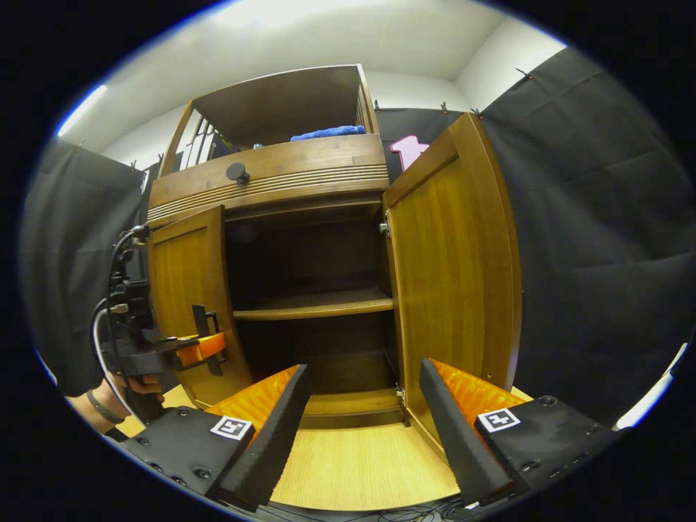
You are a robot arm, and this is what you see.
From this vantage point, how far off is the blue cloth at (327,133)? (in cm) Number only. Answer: 48.0
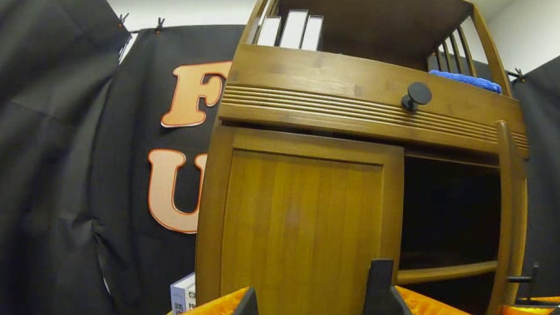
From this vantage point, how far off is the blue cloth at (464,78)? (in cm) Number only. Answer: 41.3
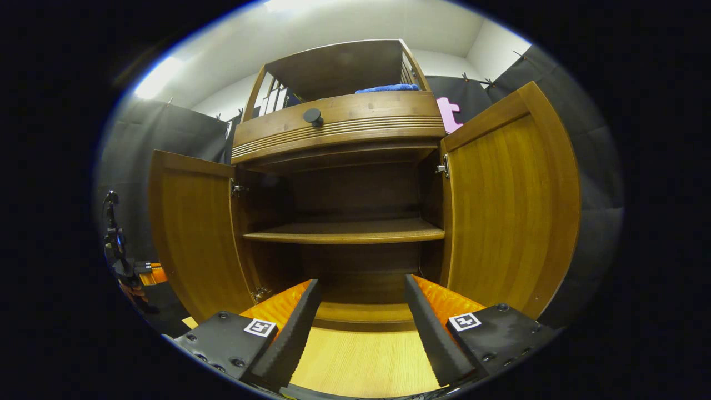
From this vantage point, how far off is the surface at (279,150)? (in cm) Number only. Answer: 39.5
